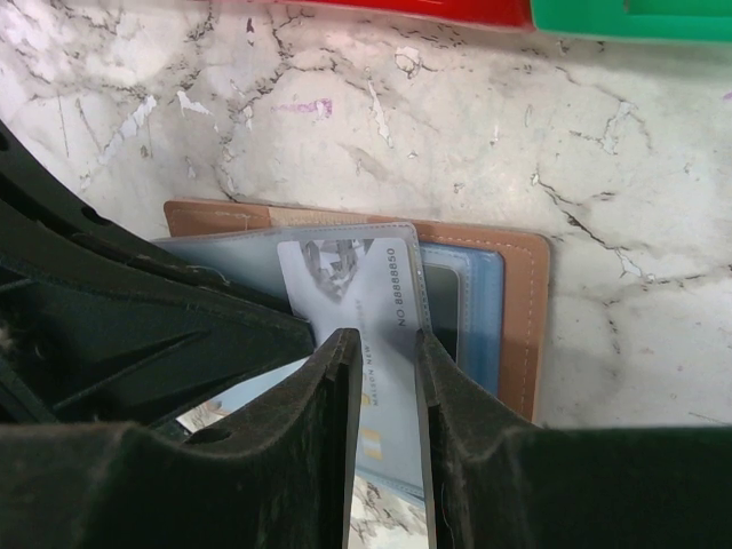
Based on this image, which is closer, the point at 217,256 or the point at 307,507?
the point at 307,507

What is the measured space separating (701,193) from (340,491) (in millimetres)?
103

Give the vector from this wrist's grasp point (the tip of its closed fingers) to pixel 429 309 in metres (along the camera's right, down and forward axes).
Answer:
(0.013, -0.009, 0.001)

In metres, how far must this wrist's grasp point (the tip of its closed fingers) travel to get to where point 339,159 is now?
0.06

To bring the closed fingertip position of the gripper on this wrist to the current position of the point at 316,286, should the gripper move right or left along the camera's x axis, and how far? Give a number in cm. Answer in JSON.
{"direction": "left", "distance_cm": 2.3}

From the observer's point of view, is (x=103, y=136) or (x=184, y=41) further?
(x=103, y=136)

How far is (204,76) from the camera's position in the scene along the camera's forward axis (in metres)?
0.19

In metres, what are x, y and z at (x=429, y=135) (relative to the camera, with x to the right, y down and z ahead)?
(0.018, -0.039, 0.140)

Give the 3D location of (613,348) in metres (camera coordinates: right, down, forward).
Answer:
(0.066, 0.020, 0.127)

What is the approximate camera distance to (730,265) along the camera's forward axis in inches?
4.17

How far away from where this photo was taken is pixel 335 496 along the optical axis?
0.323 feet

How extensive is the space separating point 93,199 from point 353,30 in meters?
0.18

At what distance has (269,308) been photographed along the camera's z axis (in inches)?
7.08

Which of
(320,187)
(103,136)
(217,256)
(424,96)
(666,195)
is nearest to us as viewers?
(666,195)

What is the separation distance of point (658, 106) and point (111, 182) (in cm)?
23.2

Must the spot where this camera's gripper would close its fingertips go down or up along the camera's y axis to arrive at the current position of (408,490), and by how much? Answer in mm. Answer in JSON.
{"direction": "down", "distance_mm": 59}

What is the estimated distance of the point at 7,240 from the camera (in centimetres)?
13.3

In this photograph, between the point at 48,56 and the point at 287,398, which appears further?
the point at 48,56

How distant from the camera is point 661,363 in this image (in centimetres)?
12.1

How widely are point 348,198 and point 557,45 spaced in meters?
0.08

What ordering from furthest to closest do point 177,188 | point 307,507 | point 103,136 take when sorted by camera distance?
point 103,136 → point 177,188 → point 307,507

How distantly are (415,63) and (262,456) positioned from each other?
0.12 m

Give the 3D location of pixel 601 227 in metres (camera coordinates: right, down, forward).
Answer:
(0.059, -0.012, 0.120)

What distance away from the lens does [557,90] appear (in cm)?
11.7

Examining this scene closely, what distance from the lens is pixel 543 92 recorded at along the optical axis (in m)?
0.12

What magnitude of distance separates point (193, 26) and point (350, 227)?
0.313ft

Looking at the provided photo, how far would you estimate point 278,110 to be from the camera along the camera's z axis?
0.558 ft
